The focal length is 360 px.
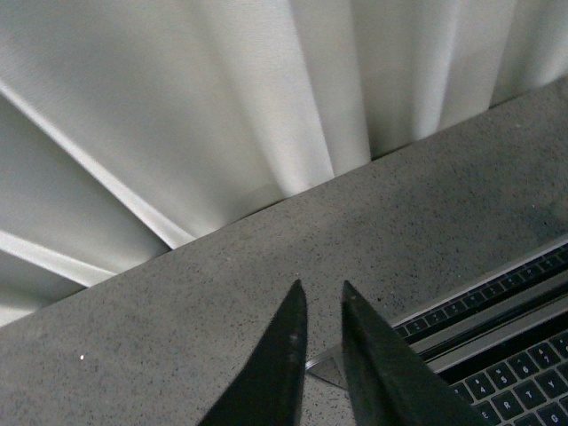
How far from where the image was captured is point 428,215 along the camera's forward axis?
0.388m

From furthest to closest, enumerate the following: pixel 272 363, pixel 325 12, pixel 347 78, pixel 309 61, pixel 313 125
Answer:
pixel 313 125
pixel 347 78
pixel 309 61
pixel 325 12
pixel 272 363

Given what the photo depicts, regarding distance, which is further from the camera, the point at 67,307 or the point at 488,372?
the point at 67,307

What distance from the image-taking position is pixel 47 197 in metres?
0.320

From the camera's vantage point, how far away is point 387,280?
0.360 metres

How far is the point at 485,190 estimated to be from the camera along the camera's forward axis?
0.385m

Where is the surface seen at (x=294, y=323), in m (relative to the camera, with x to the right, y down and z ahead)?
(0.002, 0.023, 0.078)

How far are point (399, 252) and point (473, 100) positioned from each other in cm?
20.4

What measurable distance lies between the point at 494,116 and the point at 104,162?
1.448ft

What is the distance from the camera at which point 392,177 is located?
0.426 meters

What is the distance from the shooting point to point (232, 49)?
28.0 cm

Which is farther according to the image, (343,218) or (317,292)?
(343,218)

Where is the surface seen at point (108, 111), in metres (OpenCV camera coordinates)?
(-0.134, -0.082, 0.269)

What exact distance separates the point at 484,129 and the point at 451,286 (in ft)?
0.697

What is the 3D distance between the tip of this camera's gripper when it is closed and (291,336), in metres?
0.029

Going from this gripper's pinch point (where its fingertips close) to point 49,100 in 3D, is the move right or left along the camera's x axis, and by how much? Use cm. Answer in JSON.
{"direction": "left", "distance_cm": 16.5}

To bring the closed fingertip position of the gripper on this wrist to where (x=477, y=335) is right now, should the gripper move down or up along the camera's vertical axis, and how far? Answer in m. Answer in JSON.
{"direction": "down", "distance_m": 0.079}

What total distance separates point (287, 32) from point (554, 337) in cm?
32.0

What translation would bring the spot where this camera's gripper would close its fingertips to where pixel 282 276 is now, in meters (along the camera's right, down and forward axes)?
(-0.010, 0.043, 0.292)

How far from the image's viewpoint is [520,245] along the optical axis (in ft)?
1.128

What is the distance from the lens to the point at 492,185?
38.7 centimetres

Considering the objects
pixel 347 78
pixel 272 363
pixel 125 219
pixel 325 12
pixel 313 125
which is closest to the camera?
pixel 272 363

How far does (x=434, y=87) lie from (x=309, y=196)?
0.183 metres

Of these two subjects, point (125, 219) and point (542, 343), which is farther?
point (125, 219)

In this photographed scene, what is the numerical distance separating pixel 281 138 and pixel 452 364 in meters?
0.259

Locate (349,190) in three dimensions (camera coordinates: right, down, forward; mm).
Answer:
(80, -34, 433)

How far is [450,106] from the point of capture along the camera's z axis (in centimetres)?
40.1
